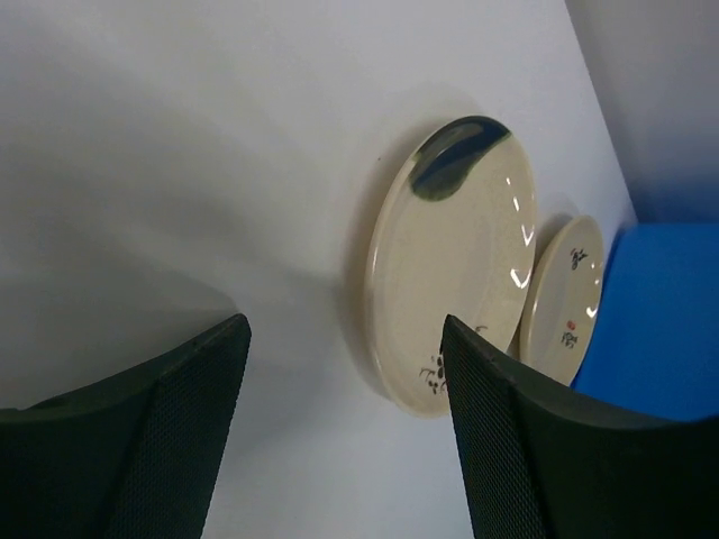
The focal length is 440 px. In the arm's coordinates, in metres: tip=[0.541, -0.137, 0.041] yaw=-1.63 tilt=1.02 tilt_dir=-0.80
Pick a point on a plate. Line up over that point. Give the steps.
Plate: pixel (453, 240)
Spot straight below the gripper: (298, 309)
Error right in the picture ≈ 0.100 m
Error up in the picture ≈ 0.018 m
Picture right, in the arm's axes = (cos(yaw), sin(yaw)) = (cos(-1.63), sin(-1.63)) = (-0.059, -0.998)
Picture up, in the arm's axes = (-sin(yaw), cos(yaw)) = (0.998, -0.059)
Move = error right × picture right + error up × picture up = 0.100 × (-0.059, -0.998) + 0.018 × (0.998, -0.059) = (0.012, -0.101) m
Goal = tip + move = (0.541, -0.137) + (0.012, -0.101) = (0.553, -0.238) m
Length of the move = √(0.012² + (-0.101)²) = 0.102 m
Lined up before moving (within 0.02 m)? 0.102 ≥ 0.02, so no
